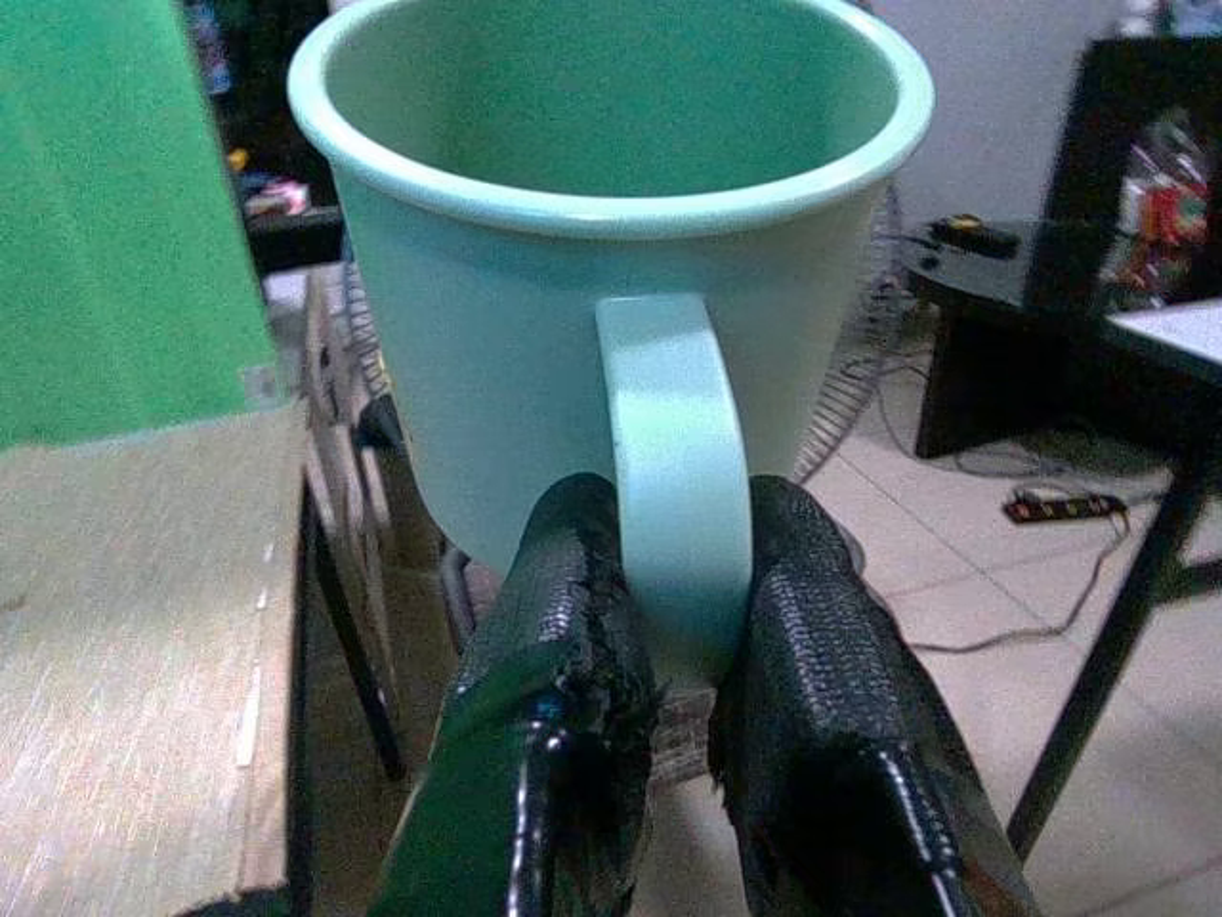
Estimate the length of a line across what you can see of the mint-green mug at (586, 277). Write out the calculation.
Actual size ~ 6.9 cm
Opposite edges: (339, 186), (823, 364)
Apparent size = sqrt((823 - 339)**2 + (364 - 186)**2) = 516 px
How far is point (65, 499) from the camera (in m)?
0.401
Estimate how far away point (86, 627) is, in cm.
31.0
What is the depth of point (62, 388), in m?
0.442
